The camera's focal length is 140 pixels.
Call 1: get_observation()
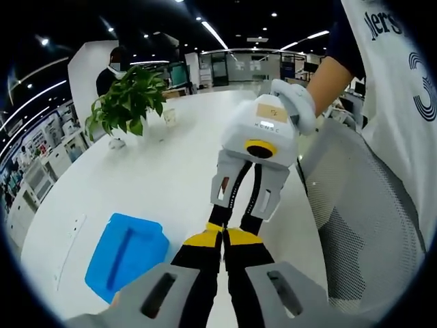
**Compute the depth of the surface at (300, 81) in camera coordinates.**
about 3.79 m

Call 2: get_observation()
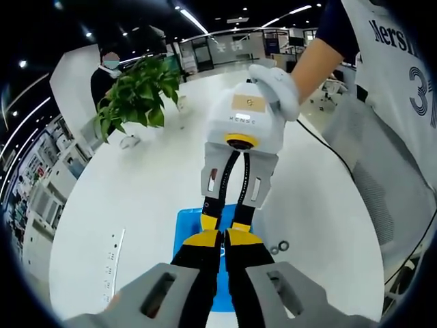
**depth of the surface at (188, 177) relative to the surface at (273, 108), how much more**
about 0.26 m

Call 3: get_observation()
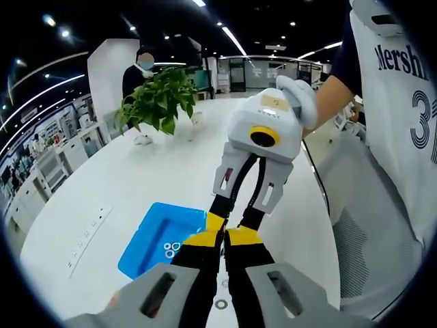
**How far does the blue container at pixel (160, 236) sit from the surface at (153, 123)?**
about 0.41 m

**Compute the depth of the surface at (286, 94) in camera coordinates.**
about 0.12 m

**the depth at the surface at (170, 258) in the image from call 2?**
about 0.22 m

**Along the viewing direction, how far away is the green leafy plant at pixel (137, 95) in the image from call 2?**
about 0.36 m

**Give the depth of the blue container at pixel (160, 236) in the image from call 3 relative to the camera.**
about 0.26 m

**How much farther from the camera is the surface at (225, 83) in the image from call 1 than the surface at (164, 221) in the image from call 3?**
5.37 m

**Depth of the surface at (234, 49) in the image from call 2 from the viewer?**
about 4.57 m

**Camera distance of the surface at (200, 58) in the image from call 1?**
about 5.10 m

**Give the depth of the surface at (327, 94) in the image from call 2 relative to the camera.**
about 1.66 m

